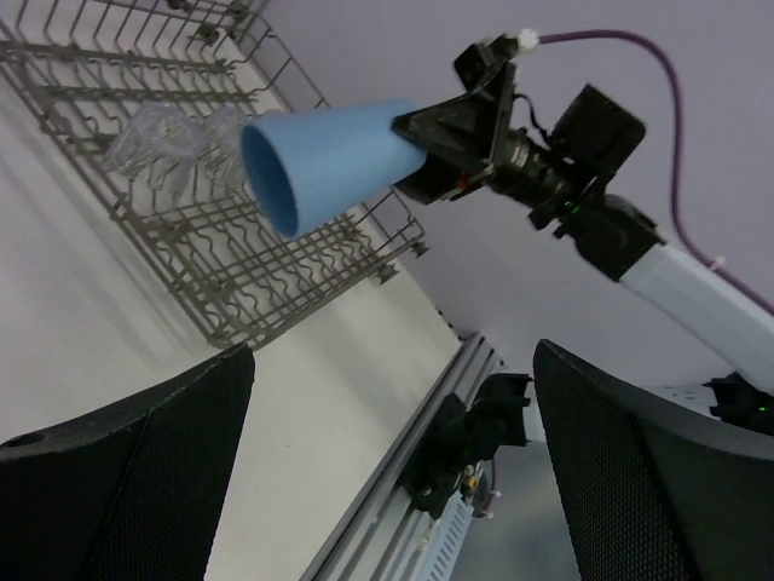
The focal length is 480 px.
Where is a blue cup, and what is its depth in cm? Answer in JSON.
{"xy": [316, 164], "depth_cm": 30.9}
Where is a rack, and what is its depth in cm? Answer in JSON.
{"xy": [81, 61], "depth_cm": 54.7}
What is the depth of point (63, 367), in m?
0.372
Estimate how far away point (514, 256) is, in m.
0.820
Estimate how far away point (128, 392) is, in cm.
39.7
